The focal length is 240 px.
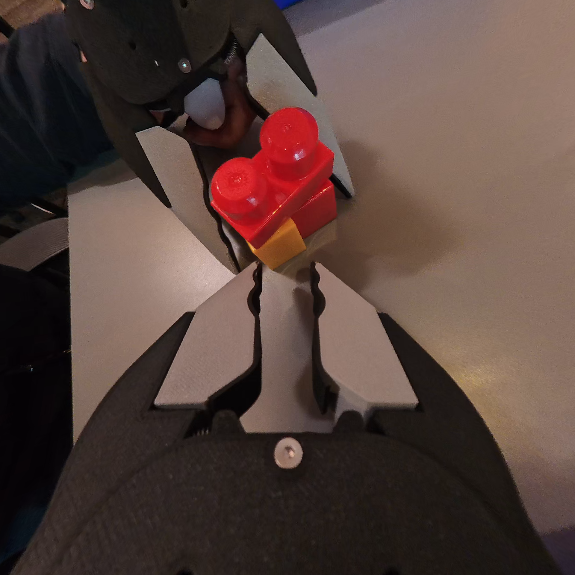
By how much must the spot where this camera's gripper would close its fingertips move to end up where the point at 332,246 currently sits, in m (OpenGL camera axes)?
(0.033, 0.016, -0.024)

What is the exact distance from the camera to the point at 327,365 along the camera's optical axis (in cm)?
7.3

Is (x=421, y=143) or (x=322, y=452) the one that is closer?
(x=322, y=452)

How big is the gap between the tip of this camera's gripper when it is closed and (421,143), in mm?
135

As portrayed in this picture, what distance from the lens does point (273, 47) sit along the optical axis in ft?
0.413

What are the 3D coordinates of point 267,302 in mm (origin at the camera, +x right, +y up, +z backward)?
(-15, -11, -179)

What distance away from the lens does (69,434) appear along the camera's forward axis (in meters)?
0.293

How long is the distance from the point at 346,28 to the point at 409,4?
0.171 feet

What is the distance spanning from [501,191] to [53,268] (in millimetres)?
649

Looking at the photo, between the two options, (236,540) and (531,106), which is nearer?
(236,540)

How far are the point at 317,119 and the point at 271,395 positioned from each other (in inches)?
6.93

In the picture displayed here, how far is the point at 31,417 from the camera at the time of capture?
0.863 ft

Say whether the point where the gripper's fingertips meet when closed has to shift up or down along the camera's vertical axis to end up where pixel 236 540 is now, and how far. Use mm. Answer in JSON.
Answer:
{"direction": "down", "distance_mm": 55}

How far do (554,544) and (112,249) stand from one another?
1.157ft

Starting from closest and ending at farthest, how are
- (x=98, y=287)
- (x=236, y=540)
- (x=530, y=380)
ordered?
(x=236, y=540) < (x=530, y=380) < (x=98, y=287)

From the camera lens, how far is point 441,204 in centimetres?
16.3

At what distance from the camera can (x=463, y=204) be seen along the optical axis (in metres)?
0.160

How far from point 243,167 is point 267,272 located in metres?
0.088

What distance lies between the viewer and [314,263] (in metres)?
0.131

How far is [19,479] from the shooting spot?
0.253 m

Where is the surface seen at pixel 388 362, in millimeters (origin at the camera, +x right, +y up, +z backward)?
(31, -23, -74)

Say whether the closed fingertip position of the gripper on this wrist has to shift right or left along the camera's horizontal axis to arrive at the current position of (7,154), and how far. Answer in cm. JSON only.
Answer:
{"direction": "left", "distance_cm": 26.7}

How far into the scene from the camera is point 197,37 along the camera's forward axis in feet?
0.384

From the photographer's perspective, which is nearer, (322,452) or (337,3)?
(322,452)

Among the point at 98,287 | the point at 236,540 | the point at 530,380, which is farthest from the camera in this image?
the point at 98,287

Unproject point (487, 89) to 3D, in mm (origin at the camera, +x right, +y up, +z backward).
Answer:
(143, 141, -172)

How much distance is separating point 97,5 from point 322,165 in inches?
4.81
